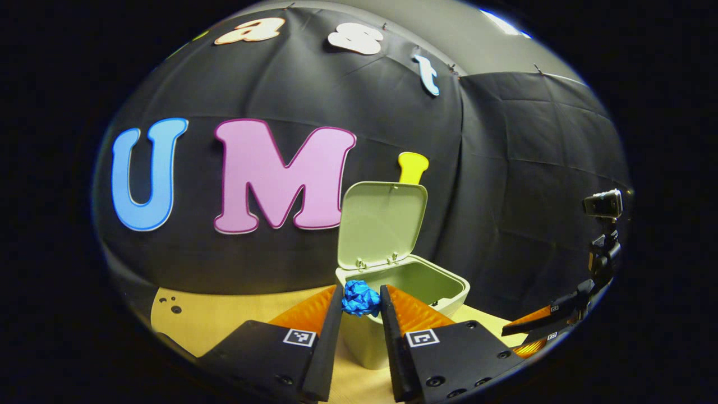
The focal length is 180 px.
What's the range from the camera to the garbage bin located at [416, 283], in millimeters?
354 mm

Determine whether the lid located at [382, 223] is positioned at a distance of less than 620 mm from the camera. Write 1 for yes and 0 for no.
1

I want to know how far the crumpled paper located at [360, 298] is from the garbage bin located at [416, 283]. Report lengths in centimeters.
27.9 cm

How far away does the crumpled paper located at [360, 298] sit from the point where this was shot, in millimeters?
131 mm

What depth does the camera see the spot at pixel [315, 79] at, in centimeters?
34.7 cm

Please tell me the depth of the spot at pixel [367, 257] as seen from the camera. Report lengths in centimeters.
34.4 cm

